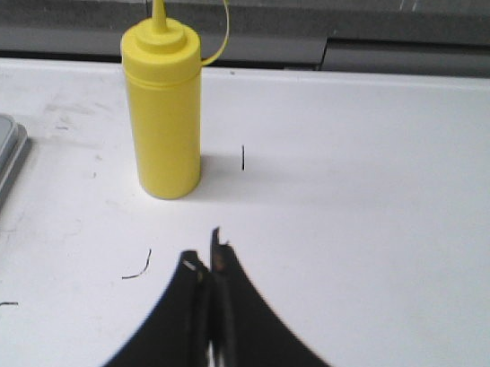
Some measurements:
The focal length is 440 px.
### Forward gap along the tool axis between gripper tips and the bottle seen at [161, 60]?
Roughly 22.6 centimeters

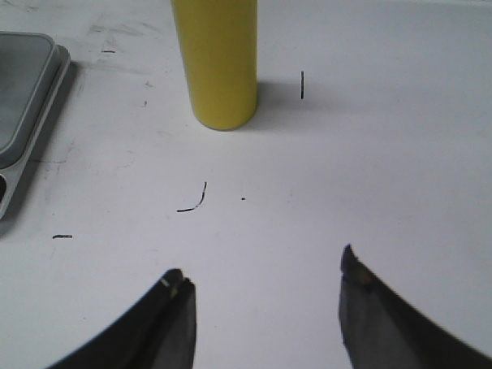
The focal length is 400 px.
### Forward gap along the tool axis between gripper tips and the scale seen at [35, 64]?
Roughly 28.4 centimeters

